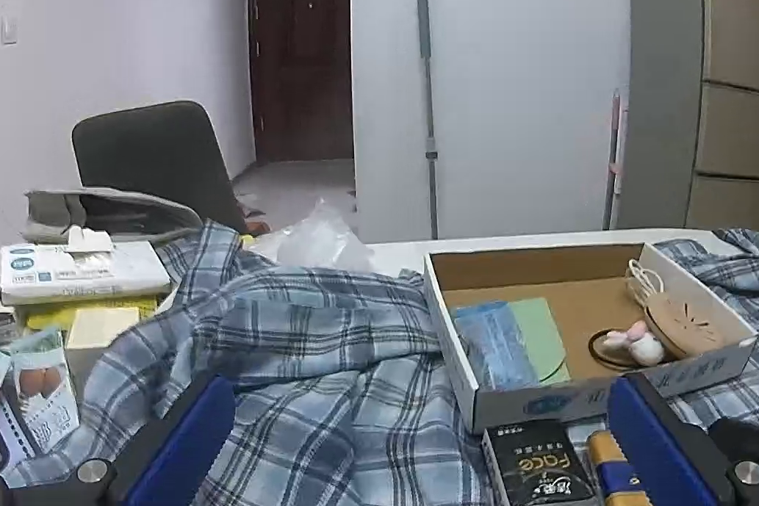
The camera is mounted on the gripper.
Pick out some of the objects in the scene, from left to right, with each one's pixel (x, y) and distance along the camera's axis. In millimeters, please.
- black chair: [171, 151]; 821 mm
- clear plastic bag: [324, 238]; 431 mm
- blue tissue pack: [490, 333]; 282 mm
- cardboard box: [585, 288]; 423 mm

